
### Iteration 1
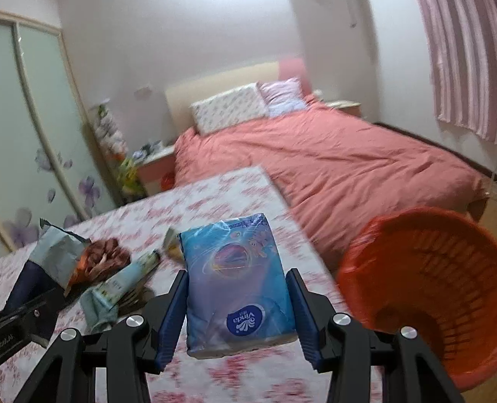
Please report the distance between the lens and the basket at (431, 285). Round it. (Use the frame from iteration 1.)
roughly 13 inches

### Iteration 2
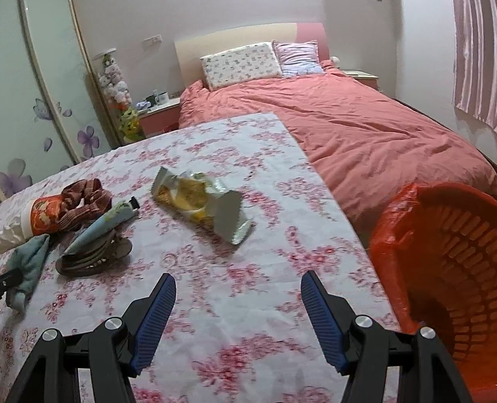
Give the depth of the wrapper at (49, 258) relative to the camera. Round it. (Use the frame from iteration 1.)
roughly 6 inches

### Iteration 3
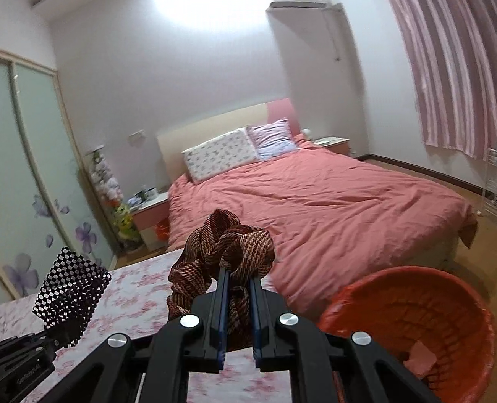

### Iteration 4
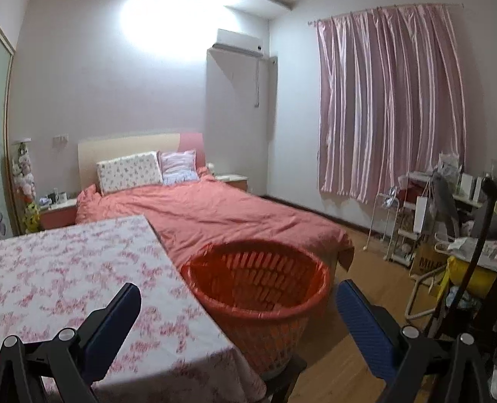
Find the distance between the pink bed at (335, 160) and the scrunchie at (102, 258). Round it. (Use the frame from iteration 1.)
roughly 43 inches
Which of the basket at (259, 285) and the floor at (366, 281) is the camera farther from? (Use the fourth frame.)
the floor
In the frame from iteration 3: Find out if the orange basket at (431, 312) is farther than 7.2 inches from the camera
yep
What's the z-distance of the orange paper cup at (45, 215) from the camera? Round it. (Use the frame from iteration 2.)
roughly 9 inches
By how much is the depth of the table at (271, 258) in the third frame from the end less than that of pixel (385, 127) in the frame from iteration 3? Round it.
92 inches
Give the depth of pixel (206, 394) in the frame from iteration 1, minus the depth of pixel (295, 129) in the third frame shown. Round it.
-92 inches
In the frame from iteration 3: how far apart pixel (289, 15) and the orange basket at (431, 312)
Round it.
roughly 123 inches
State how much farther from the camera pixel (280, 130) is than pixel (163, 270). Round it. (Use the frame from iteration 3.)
roughly 75 inches
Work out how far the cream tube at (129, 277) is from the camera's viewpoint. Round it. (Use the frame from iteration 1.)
roughly 11 inches
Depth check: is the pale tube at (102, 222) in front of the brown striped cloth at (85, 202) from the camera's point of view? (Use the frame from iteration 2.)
yep
